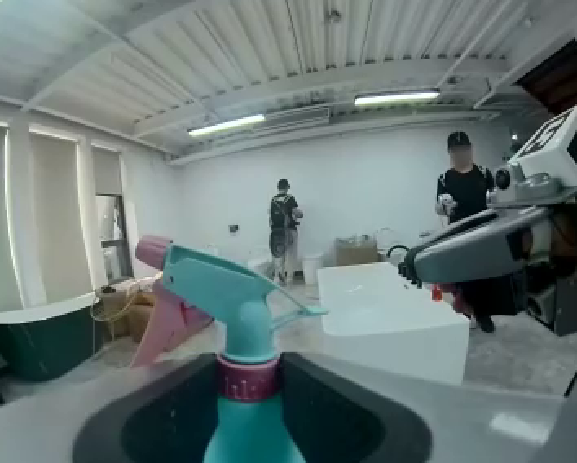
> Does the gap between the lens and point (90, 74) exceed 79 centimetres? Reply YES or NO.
YES
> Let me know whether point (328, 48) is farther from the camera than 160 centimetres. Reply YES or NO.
YES
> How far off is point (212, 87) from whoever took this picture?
268 centimetres
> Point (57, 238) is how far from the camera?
209 centimetres
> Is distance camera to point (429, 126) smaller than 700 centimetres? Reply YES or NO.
YES
